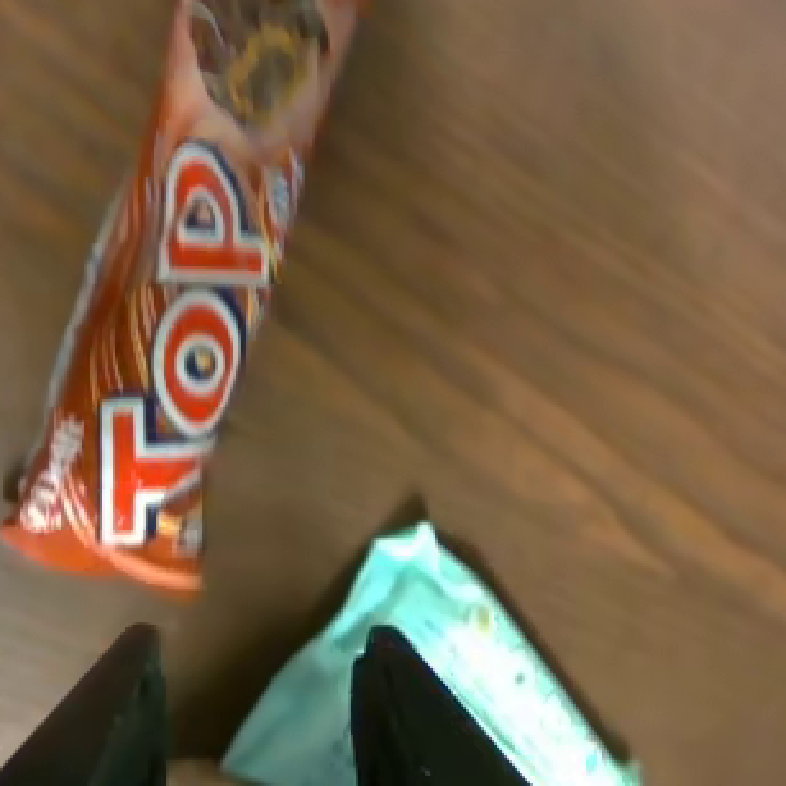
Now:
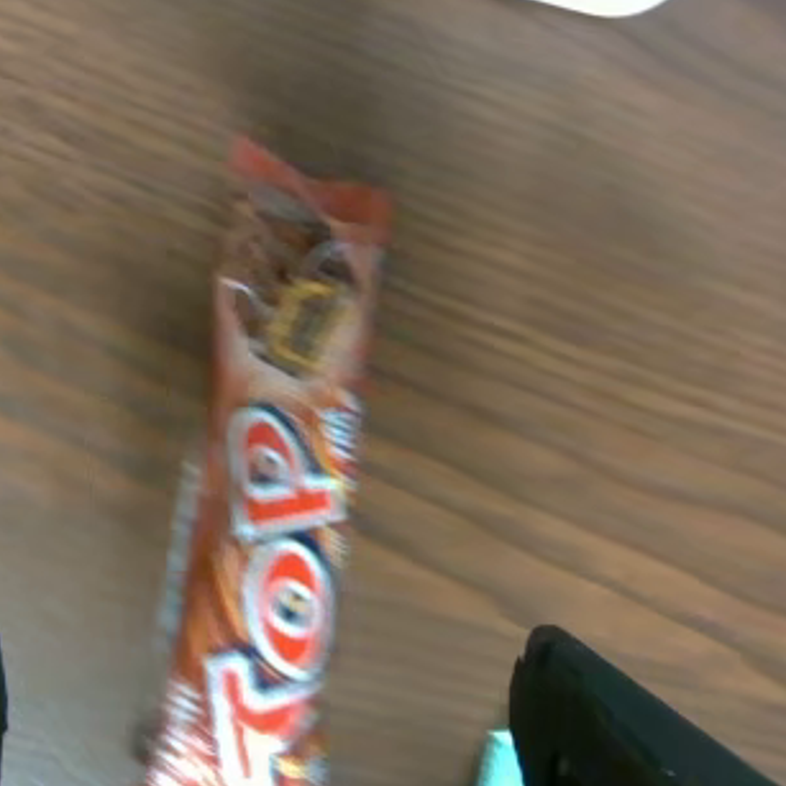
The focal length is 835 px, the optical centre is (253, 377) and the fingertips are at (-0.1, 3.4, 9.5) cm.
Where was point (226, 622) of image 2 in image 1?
[129, 365]
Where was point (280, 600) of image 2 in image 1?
[189, 353]
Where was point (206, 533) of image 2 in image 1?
[123, 271]
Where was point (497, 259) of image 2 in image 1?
[470, 68]
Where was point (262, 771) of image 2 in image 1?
[137, 522]
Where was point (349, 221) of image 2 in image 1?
out of view
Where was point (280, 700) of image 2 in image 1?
[168, 453]
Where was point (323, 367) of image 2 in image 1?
[277, 126]
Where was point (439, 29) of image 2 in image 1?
out of view
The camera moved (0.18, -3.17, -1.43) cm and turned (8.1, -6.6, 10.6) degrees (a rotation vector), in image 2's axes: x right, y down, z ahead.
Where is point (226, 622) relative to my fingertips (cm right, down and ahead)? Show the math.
In image 1: (129, 365)
Lens distortion: small
With the camera's turn undone = (129, 365) rotated by (-8.1, 6.6, -10.6) degrees = (236, 497)
Shift in y = 497 - 622 = -125 px
Pixels from centre = 497 - 377 = 120 px
Depth = (focal length * move down - pixels from centre * move ahead) / shift = (835 * (-3.17) - 120 * (-1.43)) / (-125) = (-2646.95 - (-171.6)) / (-125) = -2475.35 / (-125) = 19.8 cm
Right of the camera = (x - centre x) * depth / focal length = (226 - 253) * 19.8 / 835 = -0.6 cm
Down from the camera = (y - centre y) * depth / focal length = (622 - 377) * 19.8 / 835 = 5.8 cm
From the fingertips = (right, down, depth) - fingertips = (-0.6, 5.8, 19.8) - (-0.1, 3.4, 9.5) = (-0.5, 2.4, 10.3) cm
Between the fingers? no
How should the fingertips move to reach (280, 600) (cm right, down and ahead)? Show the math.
In image 1: (189, 353)
Lens distortion: small
With the camera's turn undone = (189, 353) rotated by (-8.1, 6.6, -10.6) degrees = (292, 474)
Shift in y = 474 - 600 = -126 px
Pixels from centre = 474 - 377 = 97 px
Depth = (focal length * move down - pixels from centre * move ahead) / shift = (835 * (-3.17) - 97 * (-1.43)) / (-126) = (-2646.95 - (-138.71)) / (-126) = -2508.24 / (-126) = 19.9 cm
Right of the camera = (x - centre x) * depth / focal length = (280 - 253) * 19.9 / 835 = 0.6 cm
Down from the camera = (y - centre y) * depth / focal length = (600 - 377) * 19.9 / 835 = 5.3 cm
From the fingertips = (right, down, depth) - fingertips = (0.6, 5.3, 19.9) - (-0.1, 3.4, 9.5) = (0.7, 1.9, 10.4) cm
Between the fingers? no
